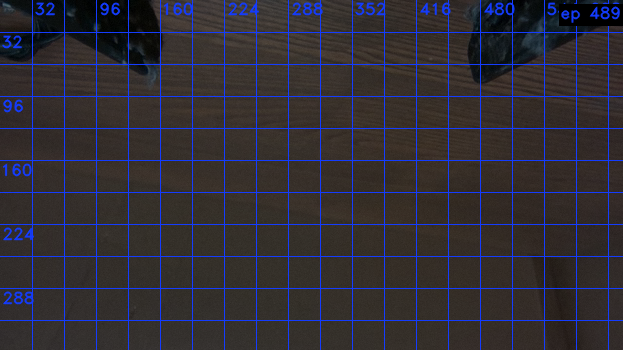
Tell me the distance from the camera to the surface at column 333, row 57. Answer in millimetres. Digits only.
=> 295
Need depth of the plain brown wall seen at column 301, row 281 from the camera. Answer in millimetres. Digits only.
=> 564
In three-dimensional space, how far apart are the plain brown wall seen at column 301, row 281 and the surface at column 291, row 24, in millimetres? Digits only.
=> 433
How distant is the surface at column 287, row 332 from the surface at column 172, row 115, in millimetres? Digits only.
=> 385
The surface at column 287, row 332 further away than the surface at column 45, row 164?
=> nope
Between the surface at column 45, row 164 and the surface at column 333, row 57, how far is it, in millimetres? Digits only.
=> 622
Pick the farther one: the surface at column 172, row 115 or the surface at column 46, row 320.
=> surface at column 46, row 320
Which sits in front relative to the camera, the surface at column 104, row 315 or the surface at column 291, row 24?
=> surface at column 291, row 24
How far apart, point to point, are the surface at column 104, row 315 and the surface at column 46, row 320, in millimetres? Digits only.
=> 87
